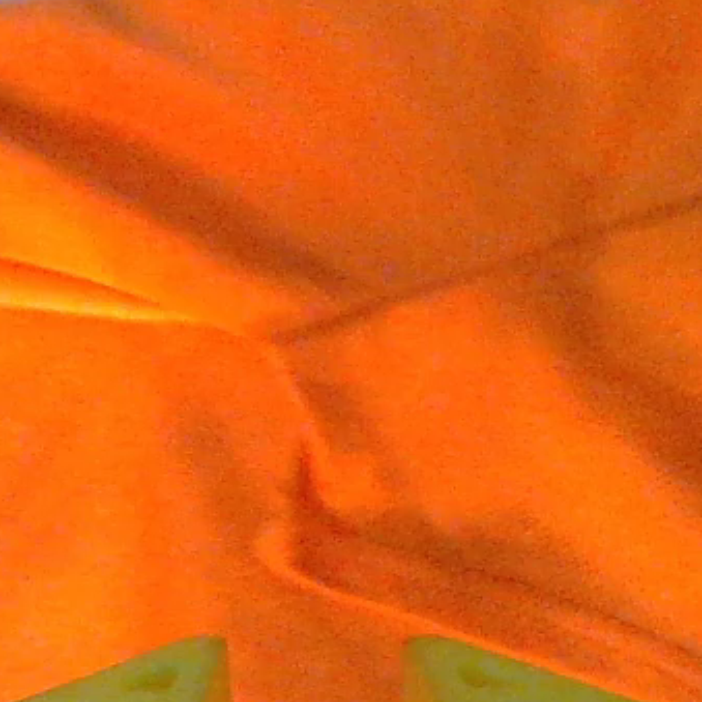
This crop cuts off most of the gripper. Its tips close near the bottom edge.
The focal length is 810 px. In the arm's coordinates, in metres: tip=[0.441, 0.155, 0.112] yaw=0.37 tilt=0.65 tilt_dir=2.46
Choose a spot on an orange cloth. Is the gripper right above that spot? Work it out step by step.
Orange cloth: at (491, 290)
Spot straight below the gripper: (459, 571)
Offset right in the picture ≈ 0.009 m
Offset up in the picture ≈ 0.061 m
Picture right, in the arm's axes = (cos(yaw), sin(yaw)) = (cos(0.37), sin(0.37)) = (0.932, 0.362)
Picture up, in the arm's axes = (-sin(yaw), cos(yaw)) = (-0.362, 0.932)
Move = offset right × picture right + offset up × picture up = 0.009 × (0.932, 0.362) + 0.061 × (-0.362, 0.932) = (-0.014, 0.060) m
Target = tip + move = (0.441, 0.155) + (-0.014, 0.060) = (0.427, 0.215) m
Distance to move = √((-0.014)² + 0.060²) = 0.062 m
Lined up (within 0.02 m)? 0.062 ≥ 0.02, so no
